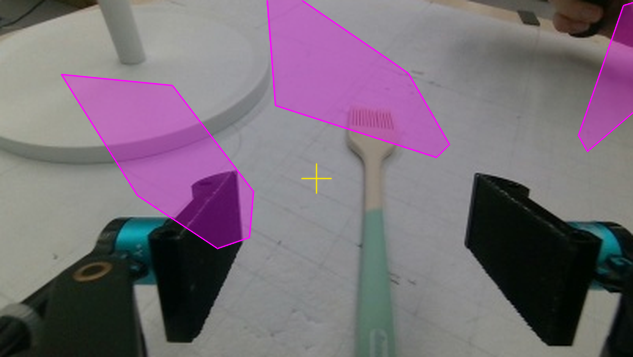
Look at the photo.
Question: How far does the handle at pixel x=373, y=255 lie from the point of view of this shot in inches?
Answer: 6.6

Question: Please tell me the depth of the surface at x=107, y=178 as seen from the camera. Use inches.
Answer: 7.7

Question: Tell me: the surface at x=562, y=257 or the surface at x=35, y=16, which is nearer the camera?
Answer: surface at x=562, y=257

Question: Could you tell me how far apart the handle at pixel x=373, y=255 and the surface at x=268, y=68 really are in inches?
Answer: 6.9

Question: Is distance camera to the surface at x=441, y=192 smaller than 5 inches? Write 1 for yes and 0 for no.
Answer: 0

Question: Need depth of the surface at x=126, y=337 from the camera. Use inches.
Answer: 1.9

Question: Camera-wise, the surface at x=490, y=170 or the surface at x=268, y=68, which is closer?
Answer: surface at x=490, y=170

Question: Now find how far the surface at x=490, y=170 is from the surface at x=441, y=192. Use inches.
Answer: 1.7

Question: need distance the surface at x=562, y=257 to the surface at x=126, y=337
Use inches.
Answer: 3.1

